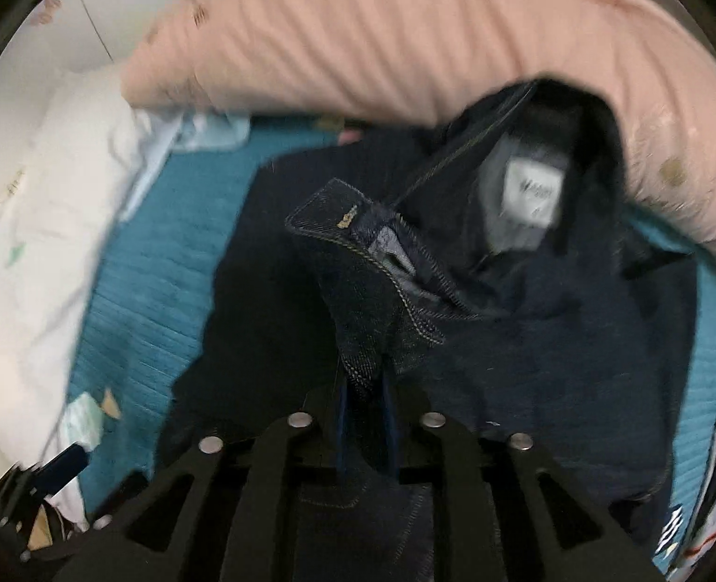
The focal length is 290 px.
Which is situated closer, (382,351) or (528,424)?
(382,351)

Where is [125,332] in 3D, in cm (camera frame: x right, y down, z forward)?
(-26.3, 4.6, 24.8)

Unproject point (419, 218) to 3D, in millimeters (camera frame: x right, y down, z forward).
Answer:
(43, -51, 198)

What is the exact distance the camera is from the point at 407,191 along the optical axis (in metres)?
0.193

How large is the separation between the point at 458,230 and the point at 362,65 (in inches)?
5.86

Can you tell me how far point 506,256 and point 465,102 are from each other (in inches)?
5.23

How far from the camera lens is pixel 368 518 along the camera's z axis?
15.4cm

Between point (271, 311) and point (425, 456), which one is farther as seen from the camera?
point (271, 311)

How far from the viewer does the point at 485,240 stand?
199 mm

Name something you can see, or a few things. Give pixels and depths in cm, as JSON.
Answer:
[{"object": "dark denim jacket", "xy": [546, 344], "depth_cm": 18.2}, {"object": "teal bedspread", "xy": [140, 316], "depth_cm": 25.5}, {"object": "pink pillow", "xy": [406, 50], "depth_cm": 15.8}]

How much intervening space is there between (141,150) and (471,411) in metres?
0.442

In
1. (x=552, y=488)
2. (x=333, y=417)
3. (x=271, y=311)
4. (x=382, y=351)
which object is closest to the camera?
(x=552, y=488)

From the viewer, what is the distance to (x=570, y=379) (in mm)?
170

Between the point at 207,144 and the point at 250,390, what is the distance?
0.984 feet

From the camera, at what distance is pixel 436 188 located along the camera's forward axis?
19.0cm

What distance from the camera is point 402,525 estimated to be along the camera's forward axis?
0.149m

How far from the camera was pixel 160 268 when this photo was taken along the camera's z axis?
0.273m

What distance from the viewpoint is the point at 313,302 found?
207 millimetres
